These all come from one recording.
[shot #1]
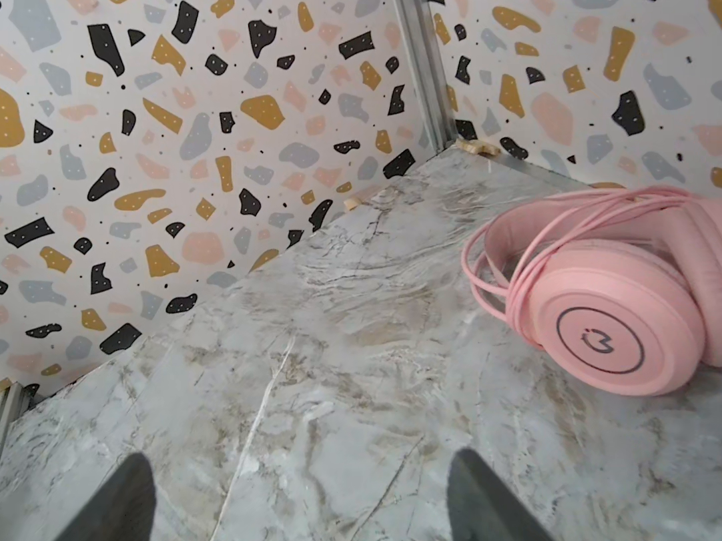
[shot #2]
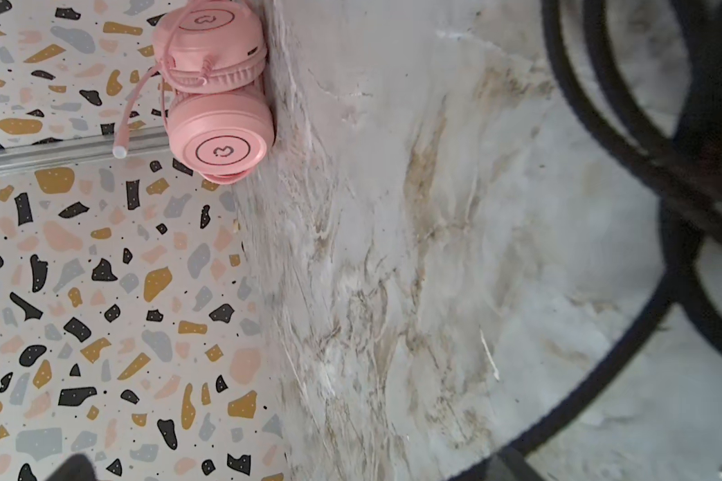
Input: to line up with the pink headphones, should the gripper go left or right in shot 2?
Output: left
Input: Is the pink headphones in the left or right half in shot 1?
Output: right
